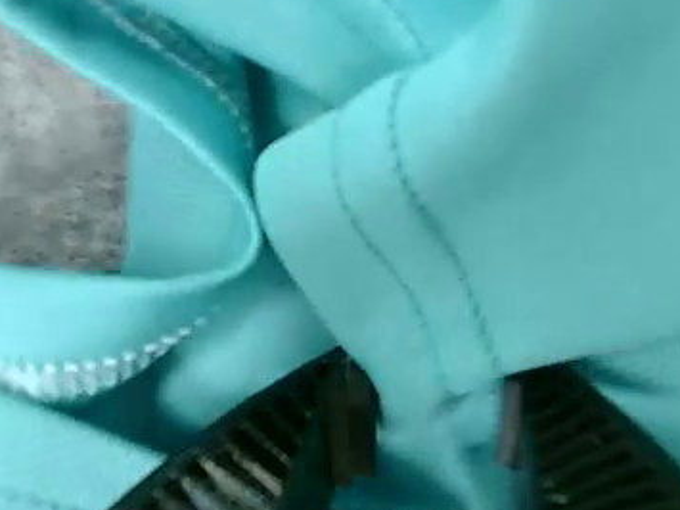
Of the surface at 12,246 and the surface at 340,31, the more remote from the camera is the surface at 12,246.
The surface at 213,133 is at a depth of 11.7 cm.
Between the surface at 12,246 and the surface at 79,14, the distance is 4.4 cm.
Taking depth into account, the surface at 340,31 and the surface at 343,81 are 0.7 cm apart.
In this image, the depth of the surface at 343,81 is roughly 11.7 cm.
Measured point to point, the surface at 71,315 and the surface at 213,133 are 3.3 cm apart.
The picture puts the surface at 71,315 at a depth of 12.5 cm.
